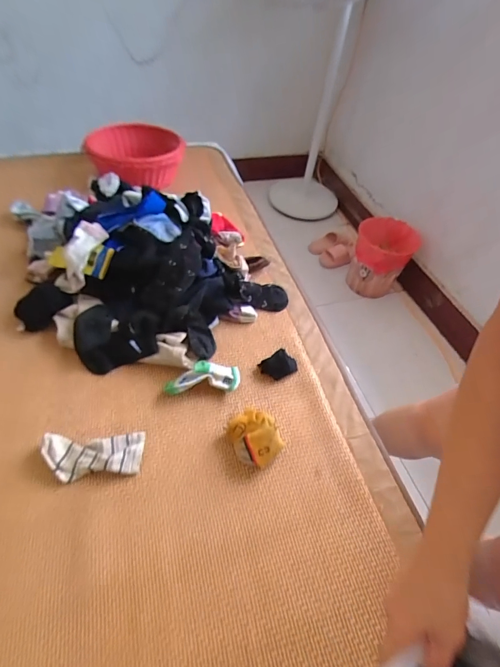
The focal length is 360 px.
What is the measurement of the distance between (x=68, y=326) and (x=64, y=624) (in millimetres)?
465

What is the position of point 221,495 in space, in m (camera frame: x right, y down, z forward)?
(-0.044, 0.246, 0.543)

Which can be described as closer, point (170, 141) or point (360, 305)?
point (170, 141)

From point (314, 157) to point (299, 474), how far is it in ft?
6.022

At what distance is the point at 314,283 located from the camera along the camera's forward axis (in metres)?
1.778

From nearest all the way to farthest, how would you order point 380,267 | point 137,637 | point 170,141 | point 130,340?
point 137,637 < point 130,340 < point 170,141 < point 380,267

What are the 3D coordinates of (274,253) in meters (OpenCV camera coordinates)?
(0.062, -0.203, 0.908)

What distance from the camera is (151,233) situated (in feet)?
2.345

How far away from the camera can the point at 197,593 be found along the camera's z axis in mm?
467

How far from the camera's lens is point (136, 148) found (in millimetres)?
1168

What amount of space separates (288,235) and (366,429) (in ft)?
4.436

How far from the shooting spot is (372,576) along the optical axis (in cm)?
48.4

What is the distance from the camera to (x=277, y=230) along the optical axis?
5.927 ft

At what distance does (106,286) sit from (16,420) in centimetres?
28.7

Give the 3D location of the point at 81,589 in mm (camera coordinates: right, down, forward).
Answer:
(-218, 332, 462)

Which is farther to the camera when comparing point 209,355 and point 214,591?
point 209,355

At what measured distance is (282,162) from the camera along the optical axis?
6.660ft

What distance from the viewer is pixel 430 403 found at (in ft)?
2.299

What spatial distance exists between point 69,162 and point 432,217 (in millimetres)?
1269

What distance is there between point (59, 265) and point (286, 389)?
534 mm

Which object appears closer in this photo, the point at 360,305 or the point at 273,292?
the point at 273,292

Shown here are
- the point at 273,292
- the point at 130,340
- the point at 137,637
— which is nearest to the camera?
the point at 137,637

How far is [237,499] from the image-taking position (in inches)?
21.33
